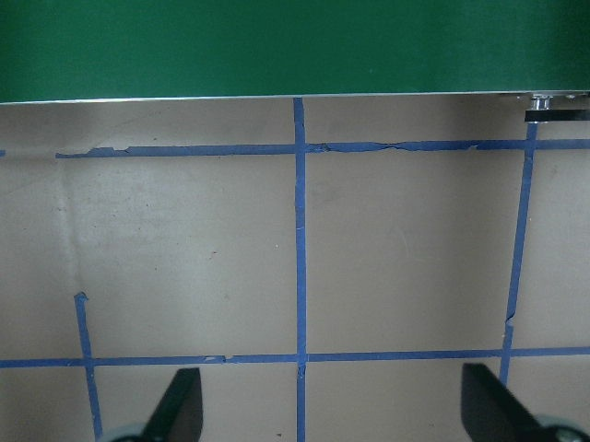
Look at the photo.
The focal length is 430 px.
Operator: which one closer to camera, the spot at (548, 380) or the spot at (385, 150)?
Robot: spot at (385, 150)
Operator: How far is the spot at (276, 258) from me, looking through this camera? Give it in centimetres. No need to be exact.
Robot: 46
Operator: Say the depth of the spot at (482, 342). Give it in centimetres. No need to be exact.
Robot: 49
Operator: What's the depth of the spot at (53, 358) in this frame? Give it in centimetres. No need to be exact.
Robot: 49
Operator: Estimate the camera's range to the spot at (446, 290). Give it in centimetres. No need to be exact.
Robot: 48
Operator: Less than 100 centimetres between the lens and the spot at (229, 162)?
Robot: Yes
